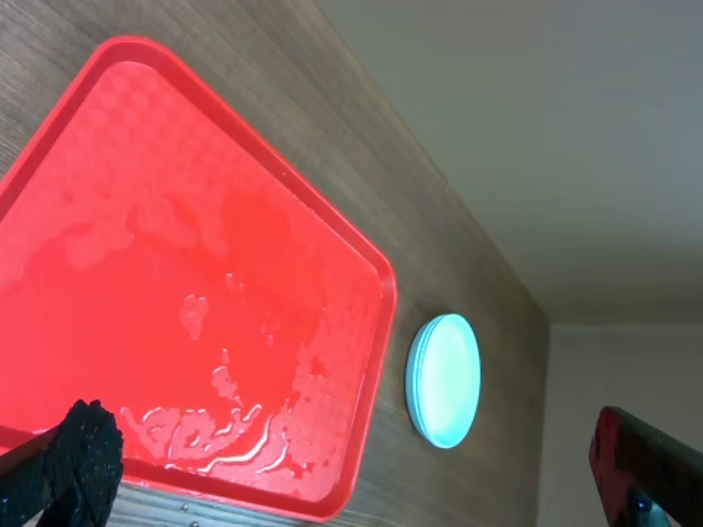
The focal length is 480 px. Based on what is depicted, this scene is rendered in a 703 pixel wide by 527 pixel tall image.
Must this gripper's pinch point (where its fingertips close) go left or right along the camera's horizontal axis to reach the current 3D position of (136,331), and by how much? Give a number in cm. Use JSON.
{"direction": "left", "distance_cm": 15.7}

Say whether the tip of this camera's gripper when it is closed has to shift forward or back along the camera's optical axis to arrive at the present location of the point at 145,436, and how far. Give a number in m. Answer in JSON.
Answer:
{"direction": "forward", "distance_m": 0.250}

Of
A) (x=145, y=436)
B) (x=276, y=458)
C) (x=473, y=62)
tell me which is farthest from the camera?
(x=473, y=62)

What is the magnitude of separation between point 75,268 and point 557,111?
1.823 ft

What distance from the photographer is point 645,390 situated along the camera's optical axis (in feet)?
3.161

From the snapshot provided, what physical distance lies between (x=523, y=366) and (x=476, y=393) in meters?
0.293

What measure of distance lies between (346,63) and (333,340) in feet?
1.091

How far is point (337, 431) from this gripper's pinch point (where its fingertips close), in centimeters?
43.7

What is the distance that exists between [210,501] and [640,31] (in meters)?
0.600

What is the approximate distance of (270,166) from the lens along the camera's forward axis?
45.7 cm

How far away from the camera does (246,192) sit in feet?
1.437

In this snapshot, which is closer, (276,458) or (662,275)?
(276,458)

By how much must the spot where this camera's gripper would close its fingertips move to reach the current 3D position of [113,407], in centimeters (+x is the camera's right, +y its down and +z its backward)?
(-16.5, 6.6, -23.4)

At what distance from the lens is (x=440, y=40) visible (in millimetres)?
545

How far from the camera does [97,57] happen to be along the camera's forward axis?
1.076 ft

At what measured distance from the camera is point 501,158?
69.0 centimetres

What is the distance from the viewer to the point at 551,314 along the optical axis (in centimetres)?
108.2

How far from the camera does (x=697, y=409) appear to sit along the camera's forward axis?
35.24 inches

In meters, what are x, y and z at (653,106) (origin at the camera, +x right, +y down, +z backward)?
(0.353, -0.184, -0.548)

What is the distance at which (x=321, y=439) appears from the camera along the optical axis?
48.8 cm

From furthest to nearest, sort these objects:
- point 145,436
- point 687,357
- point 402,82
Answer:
point 687,357
point 402,82
point 145,436

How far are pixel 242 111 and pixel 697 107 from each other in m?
0.506

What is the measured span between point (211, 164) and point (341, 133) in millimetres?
198

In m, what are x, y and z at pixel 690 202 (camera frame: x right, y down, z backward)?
(0.482, -0.087, -0.666)

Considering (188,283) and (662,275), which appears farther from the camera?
(662,275)

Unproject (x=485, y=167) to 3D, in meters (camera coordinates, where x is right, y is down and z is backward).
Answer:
(0.202, -0.144, -0.714)

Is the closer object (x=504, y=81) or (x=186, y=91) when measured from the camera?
(x=186, y=91)
